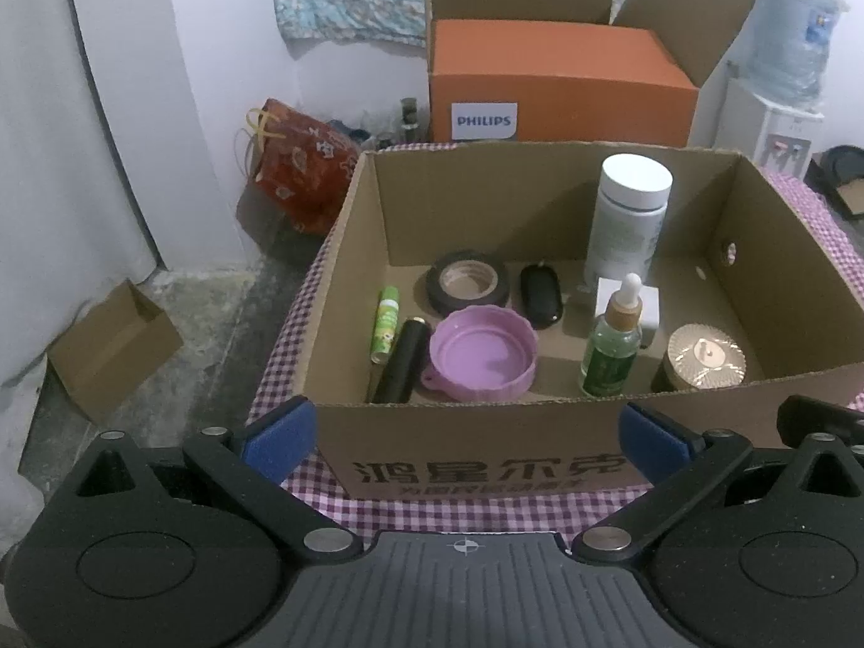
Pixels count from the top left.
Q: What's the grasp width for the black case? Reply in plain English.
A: roughly 3.3 cm
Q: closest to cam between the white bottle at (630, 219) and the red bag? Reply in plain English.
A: The closer one is the white bottle.
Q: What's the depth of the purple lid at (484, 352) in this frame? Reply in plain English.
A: 32.4 cm or so.
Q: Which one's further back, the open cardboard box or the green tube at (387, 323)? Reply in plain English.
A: The green tube.
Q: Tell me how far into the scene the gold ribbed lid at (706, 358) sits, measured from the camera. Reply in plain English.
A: 26.5 cm or so.
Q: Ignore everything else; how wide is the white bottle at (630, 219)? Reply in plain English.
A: 5.0 cm wide.
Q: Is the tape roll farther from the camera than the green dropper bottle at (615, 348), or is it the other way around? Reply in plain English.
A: The tape roll.
